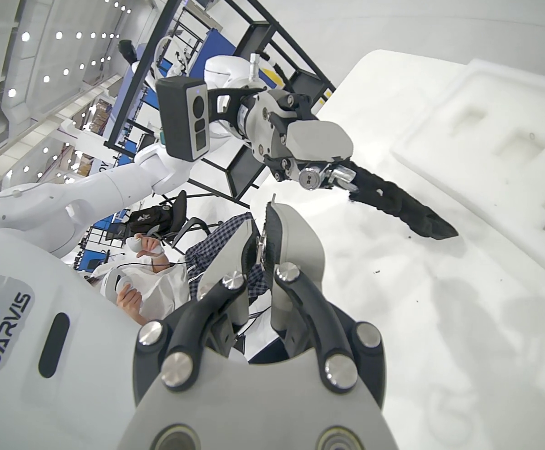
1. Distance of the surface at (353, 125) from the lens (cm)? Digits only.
53.8
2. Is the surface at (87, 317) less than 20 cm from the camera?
No.
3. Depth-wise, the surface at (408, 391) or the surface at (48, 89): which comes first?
surface at (408, 391)
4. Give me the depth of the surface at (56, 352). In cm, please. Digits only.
21.6
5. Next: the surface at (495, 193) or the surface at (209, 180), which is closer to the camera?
surface at (495, 193)
